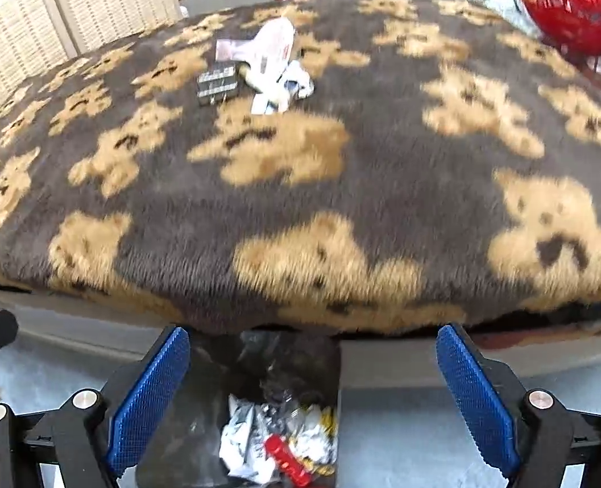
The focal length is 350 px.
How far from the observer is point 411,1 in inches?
17.33

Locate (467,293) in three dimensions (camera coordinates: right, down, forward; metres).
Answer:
(0.092, 0.028, 0.177)

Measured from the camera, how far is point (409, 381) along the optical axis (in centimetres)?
48.3

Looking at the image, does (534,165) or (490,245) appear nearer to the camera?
(490,245)

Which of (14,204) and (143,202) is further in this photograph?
(14,204)

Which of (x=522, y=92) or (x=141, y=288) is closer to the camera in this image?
(x=141, y=288)

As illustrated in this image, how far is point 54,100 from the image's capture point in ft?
1.39

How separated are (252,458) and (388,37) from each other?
56.5cm

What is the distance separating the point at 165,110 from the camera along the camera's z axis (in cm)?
31.1

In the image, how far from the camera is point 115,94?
370 mm

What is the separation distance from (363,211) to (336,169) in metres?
0.04

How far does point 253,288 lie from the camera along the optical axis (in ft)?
0.65

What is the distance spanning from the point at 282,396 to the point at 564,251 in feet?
1.26

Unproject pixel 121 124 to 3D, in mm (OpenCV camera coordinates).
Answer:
(-186, -123, 314)

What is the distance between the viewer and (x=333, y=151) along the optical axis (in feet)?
0.77

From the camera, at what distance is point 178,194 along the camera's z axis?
0.765ft

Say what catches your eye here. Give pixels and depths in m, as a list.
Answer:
- pale grey carpet [415,468]: 0.422 m
- red tube [291,459]: 0.400 m
- dark blister-like strip [217,82]: 0.307 m

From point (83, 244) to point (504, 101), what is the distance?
1.187 ft
